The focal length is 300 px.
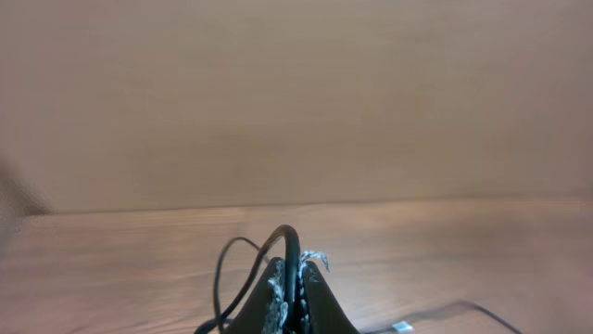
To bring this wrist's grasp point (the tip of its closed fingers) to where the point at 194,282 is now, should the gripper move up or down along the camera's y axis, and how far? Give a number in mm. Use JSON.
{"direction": "down", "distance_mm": 204}

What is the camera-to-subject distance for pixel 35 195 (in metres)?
0.651

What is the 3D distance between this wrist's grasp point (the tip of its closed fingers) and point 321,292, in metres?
0.026

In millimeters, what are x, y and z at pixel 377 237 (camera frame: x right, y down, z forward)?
(195, 172, 734)

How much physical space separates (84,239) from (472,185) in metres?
0.970

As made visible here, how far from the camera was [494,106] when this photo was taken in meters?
0.618

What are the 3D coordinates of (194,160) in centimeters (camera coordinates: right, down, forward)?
(-21.7, -1.6, 63.0)

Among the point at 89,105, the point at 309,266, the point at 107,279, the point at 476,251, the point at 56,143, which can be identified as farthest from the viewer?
the point at 476,251

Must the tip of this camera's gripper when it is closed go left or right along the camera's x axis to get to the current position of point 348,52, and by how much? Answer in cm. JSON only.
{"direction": "right", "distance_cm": 8.5}

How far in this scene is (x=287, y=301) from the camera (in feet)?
0.251

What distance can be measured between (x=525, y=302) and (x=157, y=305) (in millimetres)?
779

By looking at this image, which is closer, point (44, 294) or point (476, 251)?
point (44, 294)

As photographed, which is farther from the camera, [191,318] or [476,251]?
[476,251]

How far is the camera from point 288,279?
8.2 centimetres

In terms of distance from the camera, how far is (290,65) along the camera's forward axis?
499 millimetres

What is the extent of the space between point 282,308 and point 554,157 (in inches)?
38.27

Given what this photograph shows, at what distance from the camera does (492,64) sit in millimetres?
543

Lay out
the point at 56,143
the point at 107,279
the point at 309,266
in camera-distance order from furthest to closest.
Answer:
the point at 107,279, the point at 56,143, the point at 309,266

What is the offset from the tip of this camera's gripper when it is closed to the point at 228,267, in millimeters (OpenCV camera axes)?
(-149, 182, 553)

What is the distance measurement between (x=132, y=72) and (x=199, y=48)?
0.388ft

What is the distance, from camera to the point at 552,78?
583 mm

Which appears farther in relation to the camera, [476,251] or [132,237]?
[476,251]

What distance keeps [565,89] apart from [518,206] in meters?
0.369

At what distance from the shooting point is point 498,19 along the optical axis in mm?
481

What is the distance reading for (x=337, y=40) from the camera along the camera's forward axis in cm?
47.7

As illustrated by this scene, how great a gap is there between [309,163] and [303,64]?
0.241 m

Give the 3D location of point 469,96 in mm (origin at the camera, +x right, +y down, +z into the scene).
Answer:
(340, -140, 591)
